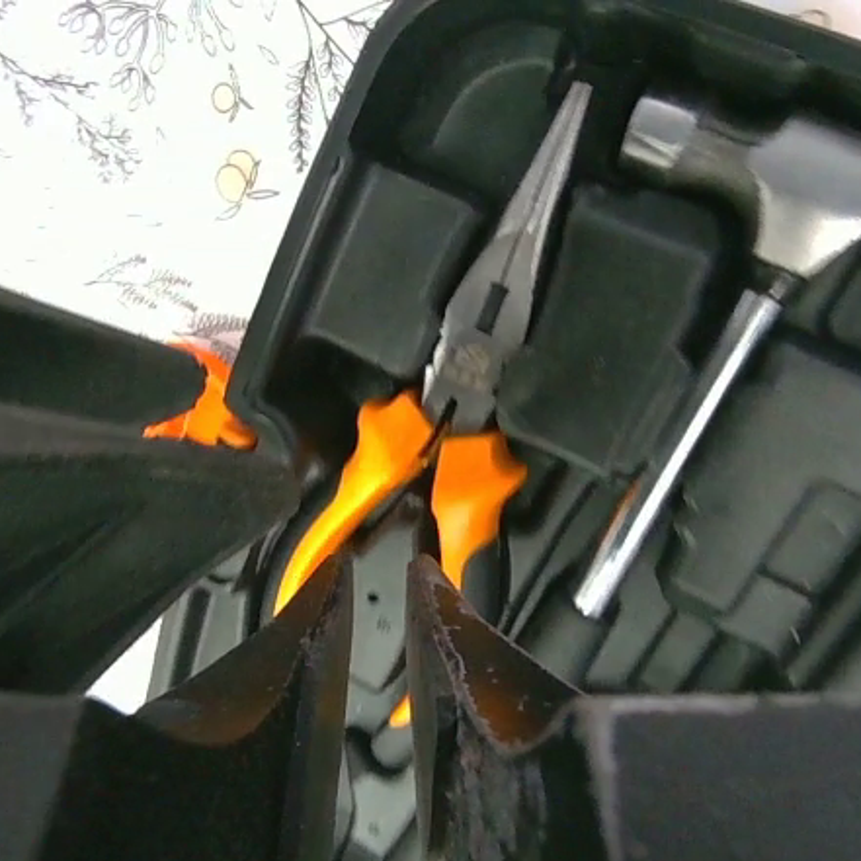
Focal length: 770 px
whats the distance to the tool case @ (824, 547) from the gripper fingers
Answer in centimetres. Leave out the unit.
8.6

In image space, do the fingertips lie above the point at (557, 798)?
yes

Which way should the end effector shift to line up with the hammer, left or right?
right

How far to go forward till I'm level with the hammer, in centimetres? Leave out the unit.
4.2

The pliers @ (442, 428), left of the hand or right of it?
right

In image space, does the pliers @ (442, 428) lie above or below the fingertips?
above

